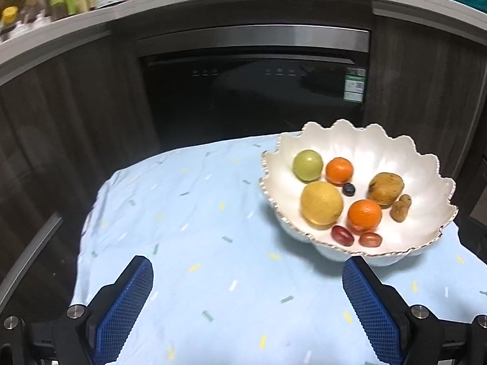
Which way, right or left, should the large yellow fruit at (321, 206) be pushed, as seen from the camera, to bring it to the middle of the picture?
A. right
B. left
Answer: B
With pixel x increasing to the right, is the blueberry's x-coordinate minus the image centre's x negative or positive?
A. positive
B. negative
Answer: A
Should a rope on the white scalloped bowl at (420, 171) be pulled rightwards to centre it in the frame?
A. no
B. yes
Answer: A
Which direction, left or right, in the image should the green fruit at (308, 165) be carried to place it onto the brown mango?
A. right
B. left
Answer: A
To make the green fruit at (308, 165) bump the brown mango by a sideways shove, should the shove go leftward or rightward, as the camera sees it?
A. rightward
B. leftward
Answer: A
